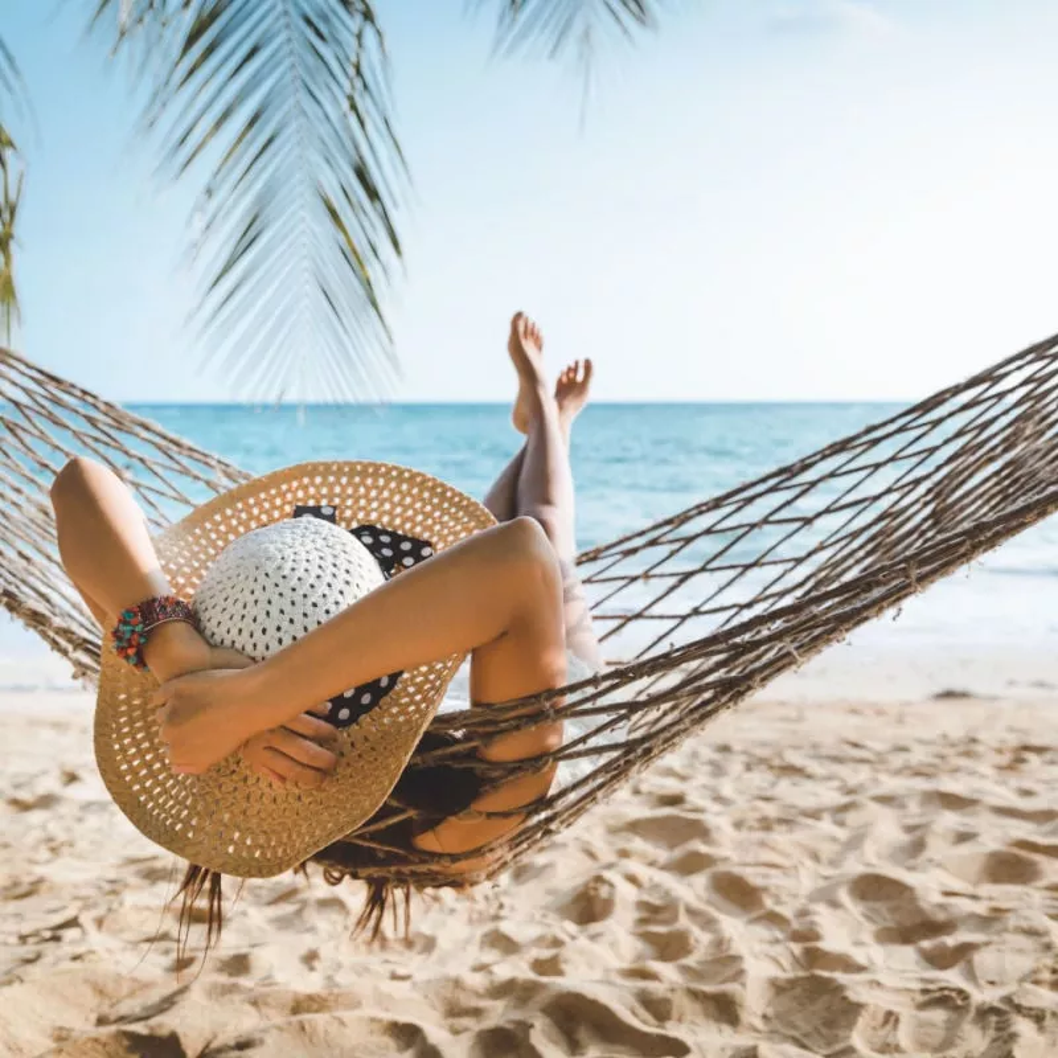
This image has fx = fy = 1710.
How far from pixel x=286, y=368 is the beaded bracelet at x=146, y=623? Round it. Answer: Approx. 35 centimeters.
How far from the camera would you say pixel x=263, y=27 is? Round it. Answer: Approx. 141 centimeters.
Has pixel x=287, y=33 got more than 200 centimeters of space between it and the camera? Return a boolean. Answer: False
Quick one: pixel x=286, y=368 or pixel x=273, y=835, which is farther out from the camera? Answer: Pixel x=273, y=835.
